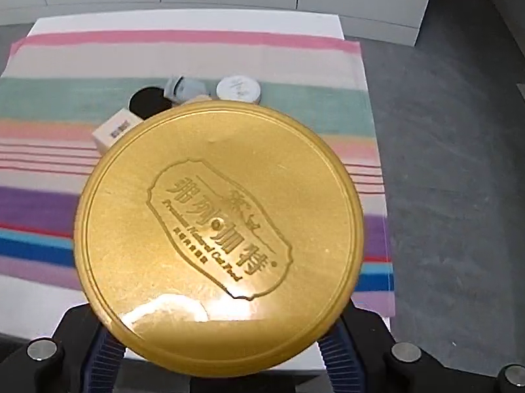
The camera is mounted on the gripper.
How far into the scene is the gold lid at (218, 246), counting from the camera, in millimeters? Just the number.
76

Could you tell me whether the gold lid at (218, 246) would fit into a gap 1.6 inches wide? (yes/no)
no

